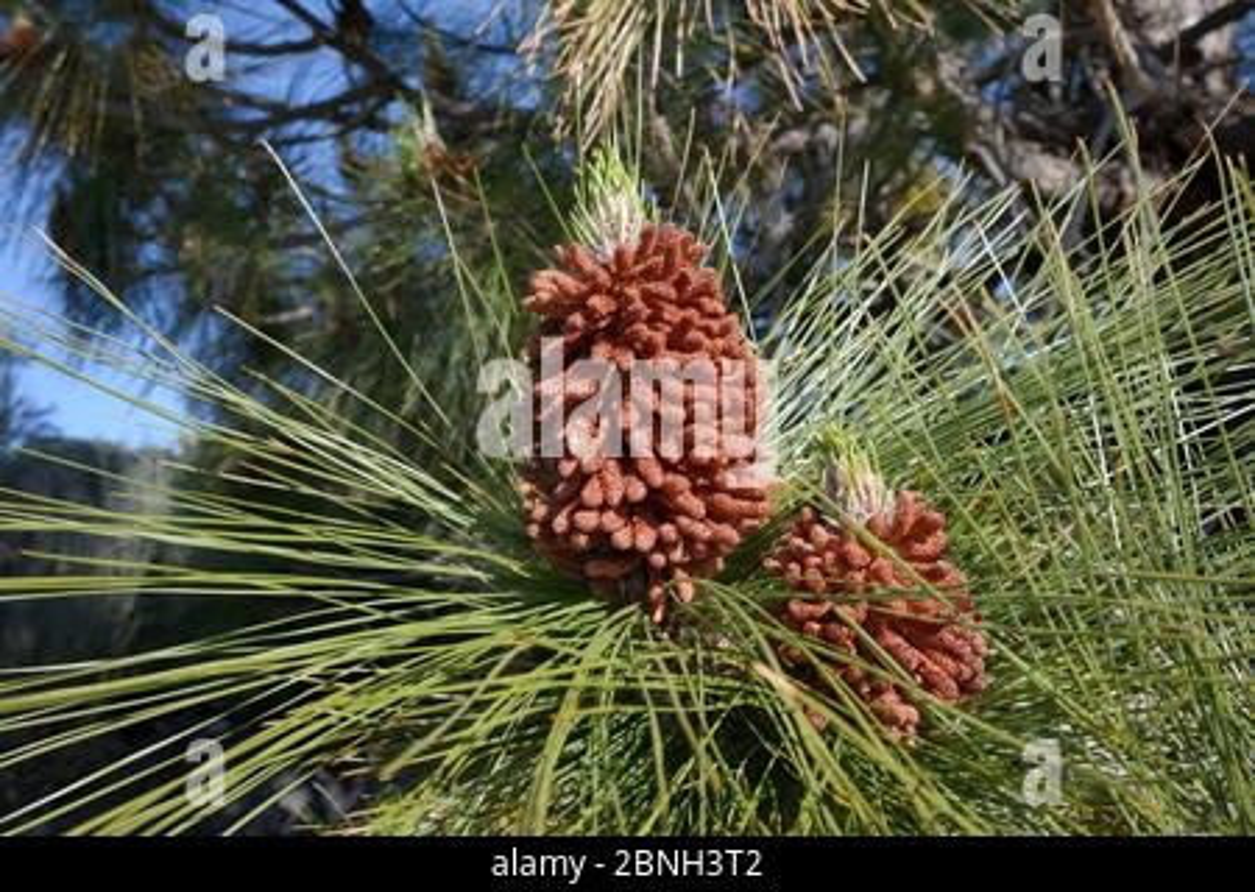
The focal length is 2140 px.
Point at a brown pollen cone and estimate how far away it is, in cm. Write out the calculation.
Position in the image: (626, 458)
Edge pixels: (642, 227), (653, 620)
Size in the image = sqrt((653 - 642)**2 + (620 - 227)**2) = 393 px
Physical size ~ 10.0 cm
Depth = focal length * physical size / size in the image = 2140 * 10.0 / 393 = 54.5 cm
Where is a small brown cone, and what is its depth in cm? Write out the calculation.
Position in the image: (882, 620)
Edge pixels: (804, 511), (960, 698)
Size in the image = sqrt((960 - 804)**2 + (698 - 511)**2) = 244 px
Physical size ~ 6.0 cm
Depth = focal length * physical size / size in the image = 2140 * 6.0 / 244 = 52.6 cm
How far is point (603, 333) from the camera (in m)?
0.546
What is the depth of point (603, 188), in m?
0.567
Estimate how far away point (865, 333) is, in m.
0.612
